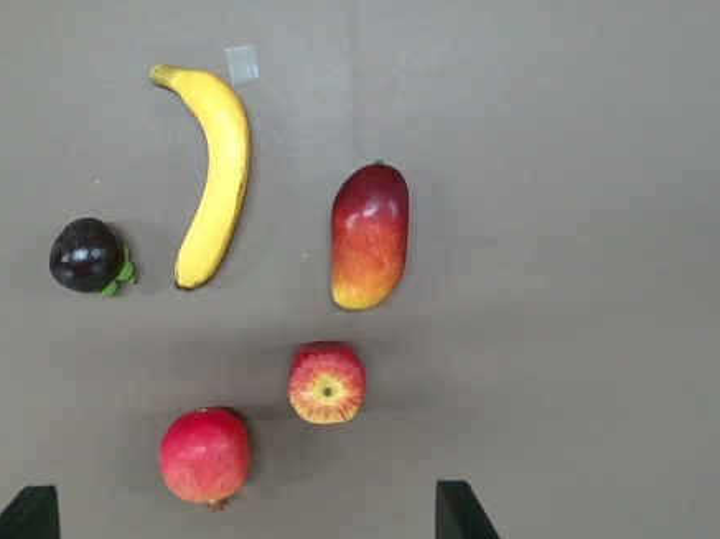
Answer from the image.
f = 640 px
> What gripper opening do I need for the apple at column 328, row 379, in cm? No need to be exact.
About 6 cm.
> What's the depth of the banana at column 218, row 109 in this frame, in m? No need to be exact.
About 0.52 m from the camera.
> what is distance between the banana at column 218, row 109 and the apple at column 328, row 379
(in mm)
Looks like 235 mm.
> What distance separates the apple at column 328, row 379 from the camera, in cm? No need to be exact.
Depth: 51 cm.
